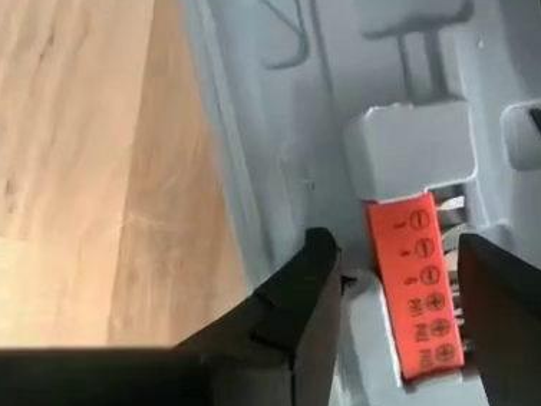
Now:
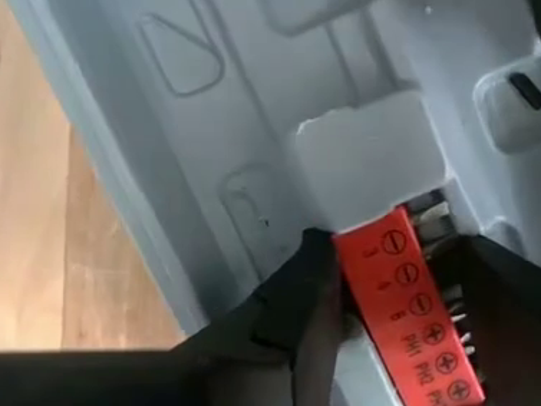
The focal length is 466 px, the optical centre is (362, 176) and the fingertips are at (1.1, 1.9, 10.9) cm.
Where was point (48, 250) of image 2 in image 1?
[110, 198]
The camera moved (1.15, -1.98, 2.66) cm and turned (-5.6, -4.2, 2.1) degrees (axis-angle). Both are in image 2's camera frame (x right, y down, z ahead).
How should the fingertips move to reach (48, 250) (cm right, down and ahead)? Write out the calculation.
Same point in image 1: (110, 198)
Lens distortion: small
With the camera's turn undone = (110, 198) rotated by (5.6, 4.2, -2.1) degrees = (153, 161)
Shift in x = 153 - 48 = 105 px
Pixels from centre = 153 - 362 = -209 px
Depth = (focal length · move right - pixels from centre · move ahead) / shift = (466 · 1.15 - (-209) · 2.66) / 105 = (535.9 - (-555.94)) / 105 = 1091.84 / 105 = 10.4 cm
Right of the camera = (x - centre x) · depth / focal length = (48 - 362) · 10.4 / 466 = -7.0 cm
Down from the camera = (y - centre y) · depth / focal length = (250 - 176) · 10.4 / 466 = 1.7 cm
Offset = (right, down, depth) - fingertips = (-7.0, 1.7, 10.4) - (1.1, 1.9, 10.9) = (-8.1, -0.2, -0.5) cm
Would closing now pinch that exact spot? no
